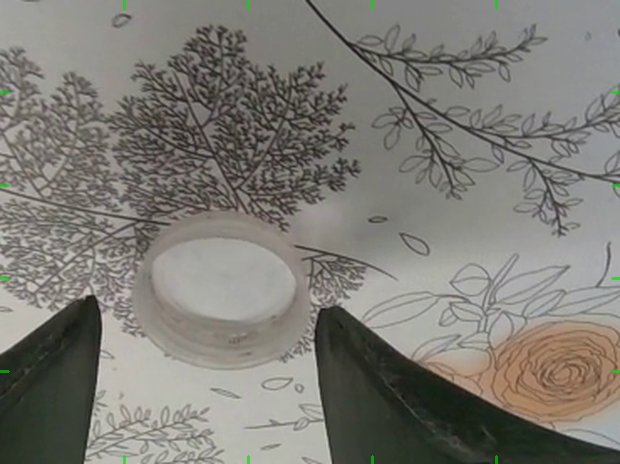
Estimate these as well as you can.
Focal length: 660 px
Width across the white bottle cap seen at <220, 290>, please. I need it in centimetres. Measured across, the white bottle cap seen at <220, 290> comes to 4.3 centimeters.
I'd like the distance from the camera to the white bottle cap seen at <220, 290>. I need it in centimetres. Measured from the camera, the white bottle cap seen at <220, 290> is 15.9 centimeters away.
